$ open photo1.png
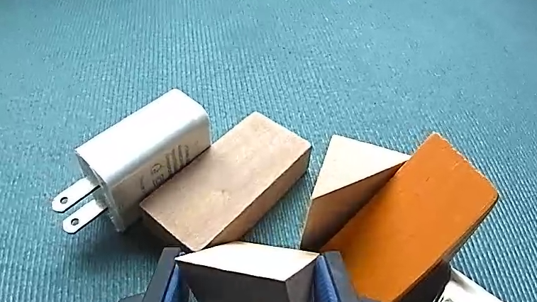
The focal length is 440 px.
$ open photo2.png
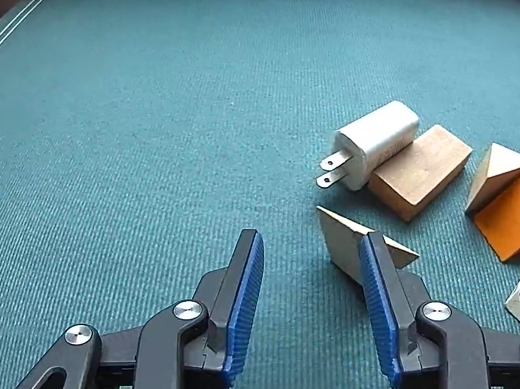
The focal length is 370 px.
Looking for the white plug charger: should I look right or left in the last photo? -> right
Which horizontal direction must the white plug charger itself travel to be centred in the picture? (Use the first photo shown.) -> right
